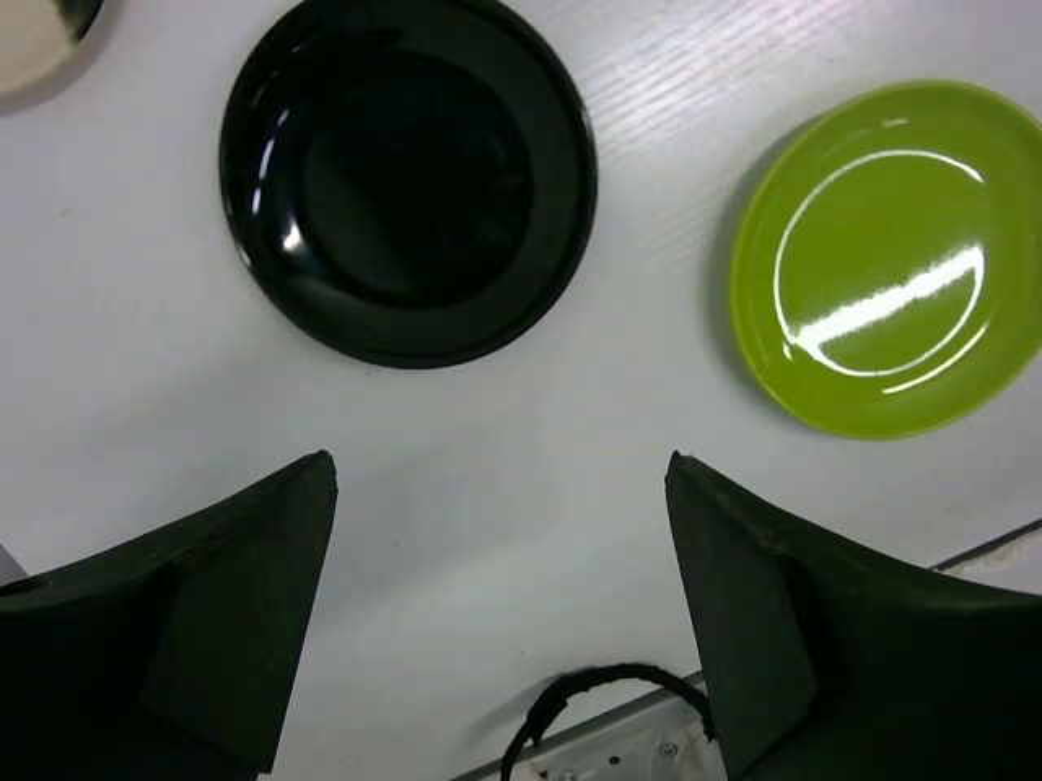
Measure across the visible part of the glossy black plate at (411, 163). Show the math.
Physical size ≈ 14.8 cm
Edges: (222, 183), (595, 183)
Size in the image = 595 - 222 = 373 px
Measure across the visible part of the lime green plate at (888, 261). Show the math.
Physical size ≈ 14.9 cm
Edges: (886, 88), (886, 436)
Size in the image = 436 - 88 = 348 px
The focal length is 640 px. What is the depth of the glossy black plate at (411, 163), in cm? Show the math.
Depth = focal length · physical size / size in the image = 640 · 14.8 / 373 = 25.4 cm
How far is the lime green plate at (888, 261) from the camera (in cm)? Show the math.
Depth = focal length · physical size / size in the image = 640 · 14.9 / 348 = 27.4 cm
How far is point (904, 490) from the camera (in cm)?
31.5
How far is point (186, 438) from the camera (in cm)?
29.8
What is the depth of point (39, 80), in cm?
25.4
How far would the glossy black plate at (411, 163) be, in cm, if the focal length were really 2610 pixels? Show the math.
Depth = focal length · physical size / size in the image = 2610 · 14.8 / 373 = 103.6 cm
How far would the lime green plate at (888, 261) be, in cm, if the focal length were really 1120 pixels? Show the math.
Depth = focal length · physical size / size in the image = 1120 · 14.9 / 348 = 48.0 cm
